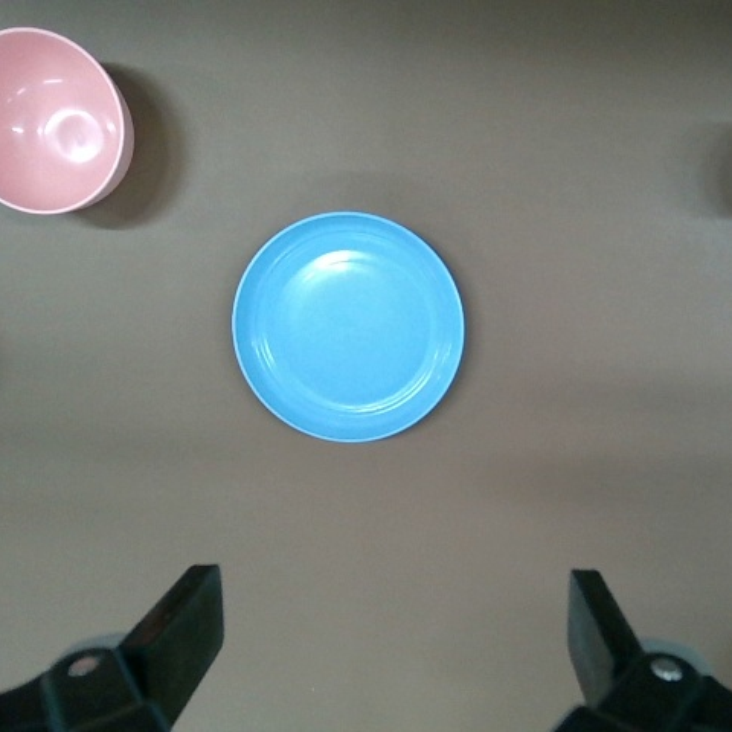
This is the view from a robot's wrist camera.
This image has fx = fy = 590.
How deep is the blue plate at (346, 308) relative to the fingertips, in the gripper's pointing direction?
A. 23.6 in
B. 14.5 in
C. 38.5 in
B.

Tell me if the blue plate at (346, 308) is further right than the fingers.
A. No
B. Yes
A.

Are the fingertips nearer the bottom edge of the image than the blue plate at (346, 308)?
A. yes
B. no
A.

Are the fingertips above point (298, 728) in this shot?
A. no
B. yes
B.

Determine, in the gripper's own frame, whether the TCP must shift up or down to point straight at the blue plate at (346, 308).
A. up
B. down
A.

